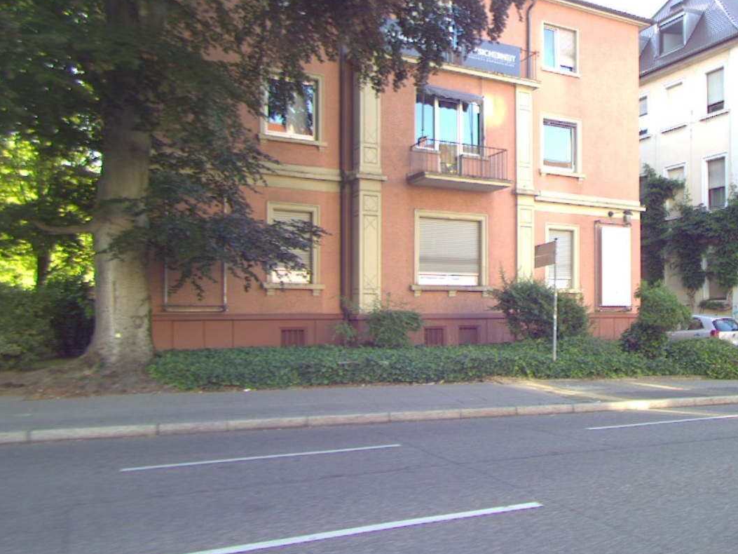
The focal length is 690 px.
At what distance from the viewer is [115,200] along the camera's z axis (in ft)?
45.6

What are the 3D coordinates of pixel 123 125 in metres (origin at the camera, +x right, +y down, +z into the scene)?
(-4.47, -2.69, 13.85)

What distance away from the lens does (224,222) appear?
13542 mm

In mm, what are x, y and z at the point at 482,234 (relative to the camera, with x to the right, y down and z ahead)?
(3369, -1205, 20190)

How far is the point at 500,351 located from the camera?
48.7 feet

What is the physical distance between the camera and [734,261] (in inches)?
990

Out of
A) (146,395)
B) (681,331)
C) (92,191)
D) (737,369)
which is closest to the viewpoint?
(146,395)

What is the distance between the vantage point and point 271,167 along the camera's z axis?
18681mm

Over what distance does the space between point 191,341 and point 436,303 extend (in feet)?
22.3

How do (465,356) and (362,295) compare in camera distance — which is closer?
(465,356)

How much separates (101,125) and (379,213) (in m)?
7.33

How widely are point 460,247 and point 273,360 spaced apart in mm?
7879

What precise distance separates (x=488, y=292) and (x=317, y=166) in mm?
5992

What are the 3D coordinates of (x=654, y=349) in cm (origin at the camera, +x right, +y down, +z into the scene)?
(679, 166, 1559)

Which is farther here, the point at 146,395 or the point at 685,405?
the point at 146,395

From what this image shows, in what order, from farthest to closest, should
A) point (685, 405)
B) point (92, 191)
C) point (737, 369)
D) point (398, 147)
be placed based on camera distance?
point (398, 147)
point (737, 369)
point (92, 191)
point (685, 405)

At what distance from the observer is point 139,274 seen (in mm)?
14225

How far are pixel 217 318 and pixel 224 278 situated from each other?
3.21ft

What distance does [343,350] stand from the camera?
14430mm

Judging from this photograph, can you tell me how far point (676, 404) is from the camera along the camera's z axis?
1057cm

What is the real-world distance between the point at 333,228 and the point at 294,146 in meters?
2.32

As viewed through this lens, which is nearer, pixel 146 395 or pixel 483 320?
pixel 146 395

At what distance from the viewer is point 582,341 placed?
15.9 m
